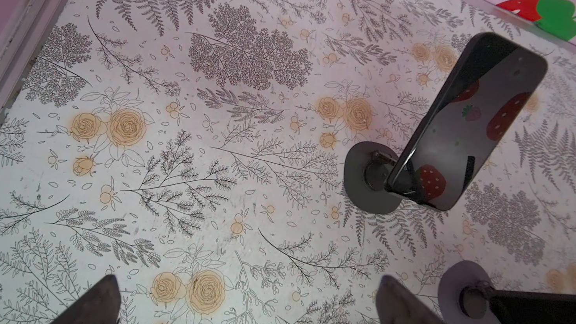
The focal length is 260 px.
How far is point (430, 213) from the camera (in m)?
0.323
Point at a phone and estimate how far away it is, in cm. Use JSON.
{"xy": [494, 80], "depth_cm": 21.7}
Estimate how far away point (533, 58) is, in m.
0.211
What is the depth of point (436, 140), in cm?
23.4
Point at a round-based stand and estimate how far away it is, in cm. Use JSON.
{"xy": [368, 168], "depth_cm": 31.5}
